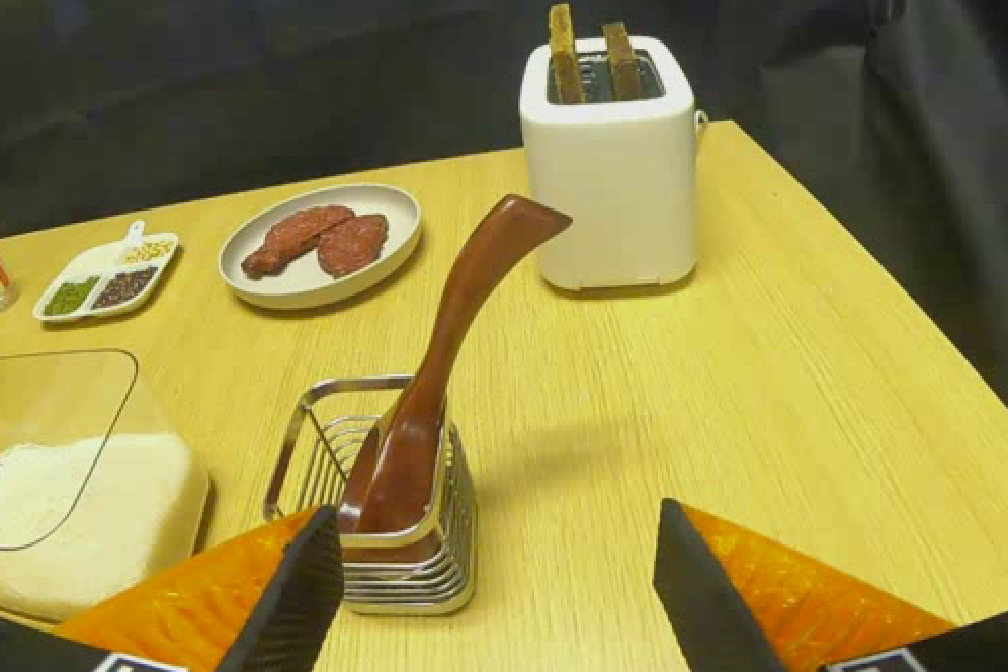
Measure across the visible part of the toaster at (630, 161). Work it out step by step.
Real span ≈ 11.5 cm
Edges: (528, 167), (694, 158)
Span in the image = √((694 - 528)² + (167 - 158)²) = 166 px
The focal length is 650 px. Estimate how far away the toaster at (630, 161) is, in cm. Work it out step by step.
Depth = focal length · real span / span in the image = 650 · 11.5 / 166 = 45.0 cm
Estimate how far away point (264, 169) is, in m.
0.83
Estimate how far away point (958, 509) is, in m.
0.26
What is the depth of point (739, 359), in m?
0.40
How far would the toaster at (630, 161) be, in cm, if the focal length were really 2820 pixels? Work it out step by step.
Depth = focal length · real span / span in the image = 2820 · 11.5 / 166 = 195.4 cm
